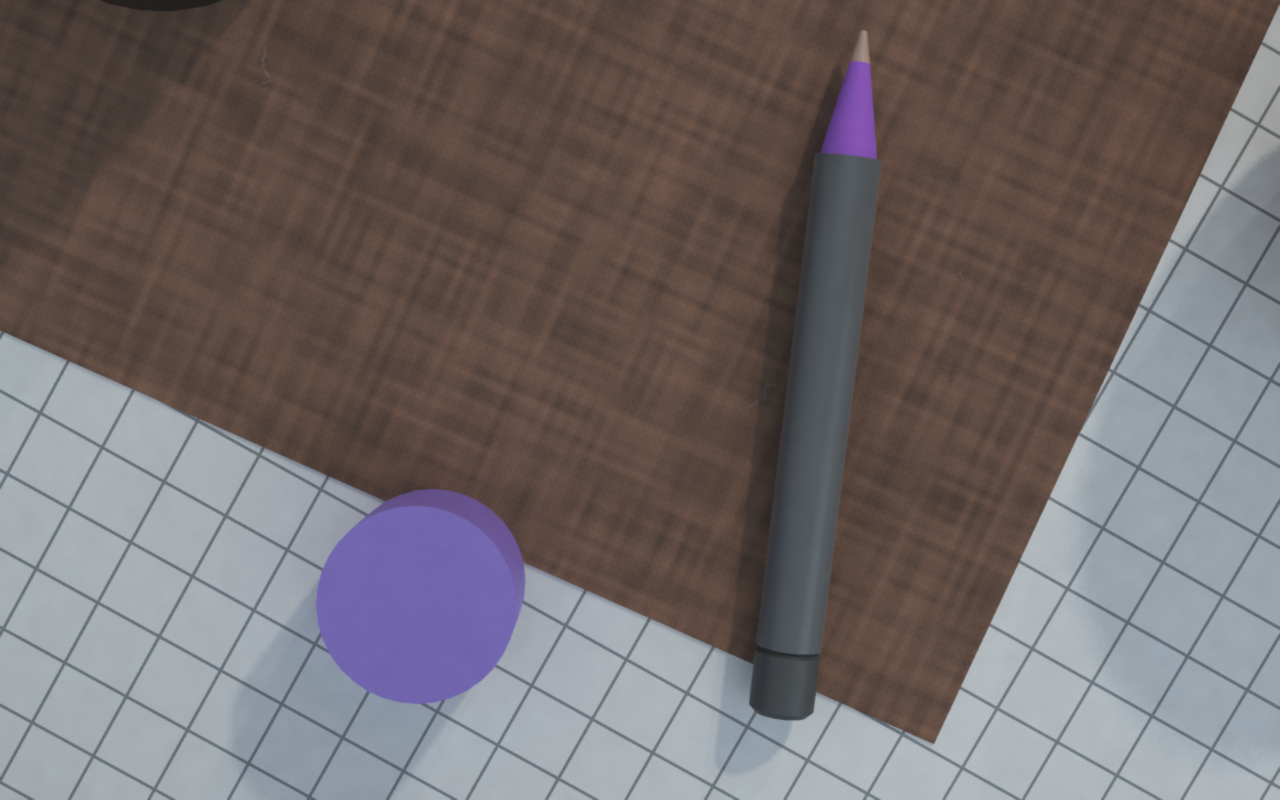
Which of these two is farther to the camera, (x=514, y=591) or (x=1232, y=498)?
(x=1232, y=498)

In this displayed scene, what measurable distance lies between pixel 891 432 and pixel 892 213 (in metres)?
0.036

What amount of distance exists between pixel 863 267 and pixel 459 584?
8.1cm

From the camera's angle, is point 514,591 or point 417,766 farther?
point 417,766

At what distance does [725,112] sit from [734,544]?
7.1cm

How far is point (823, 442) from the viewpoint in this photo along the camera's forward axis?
272mm

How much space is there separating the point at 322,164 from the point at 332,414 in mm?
41

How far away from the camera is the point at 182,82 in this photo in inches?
10.96

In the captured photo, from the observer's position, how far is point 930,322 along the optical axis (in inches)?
11.07

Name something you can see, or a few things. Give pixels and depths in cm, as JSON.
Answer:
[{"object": "cap", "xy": [421, 596], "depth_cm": 26.2}]

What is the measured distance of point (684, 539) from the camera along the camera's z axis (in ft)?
0.930

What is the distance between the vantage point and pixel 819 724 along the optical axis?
286 mm

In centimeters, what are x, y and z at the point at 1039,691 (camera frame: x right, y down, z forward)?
(6.7, 4.9, 28.6)

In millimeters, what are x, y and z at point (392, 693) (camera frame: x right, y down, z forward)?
(-38, 45, 263)

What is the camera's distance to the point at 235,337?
281mm

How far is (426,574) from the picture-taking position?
0.262m

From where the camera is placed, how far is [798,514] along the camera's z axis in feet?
0.895
